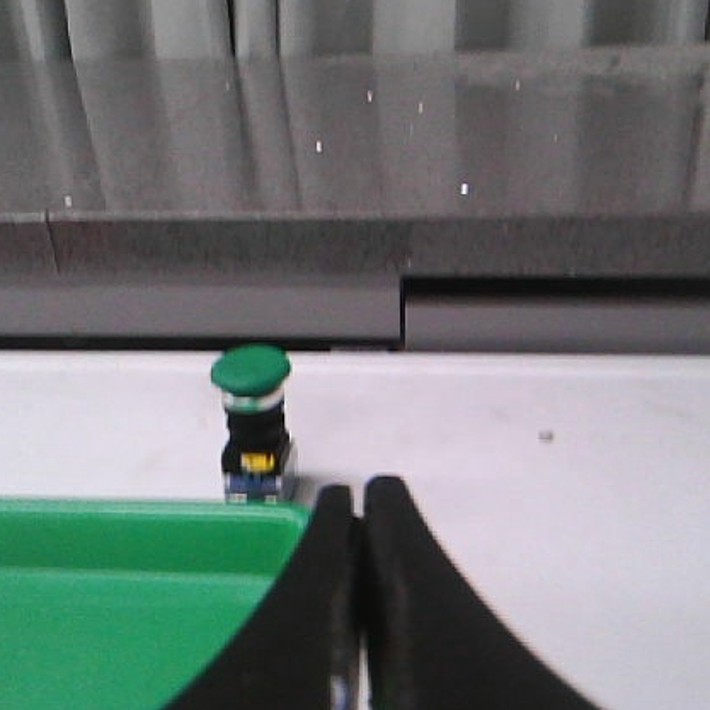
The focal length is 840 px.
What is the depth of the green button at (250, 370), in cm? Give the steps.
Real size ~ 3.6 cm
Opposite edges: (211, 370), (290, 370)
Size in the image = 290 - 211 = 79 px
Depth = focal length * real size / size in the image = 840 * 3.6 / 79 = 38.3 cm
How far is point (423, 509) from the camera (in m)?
0.417
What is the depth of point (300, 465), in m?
0.454
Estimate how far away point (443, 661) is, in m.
0.071
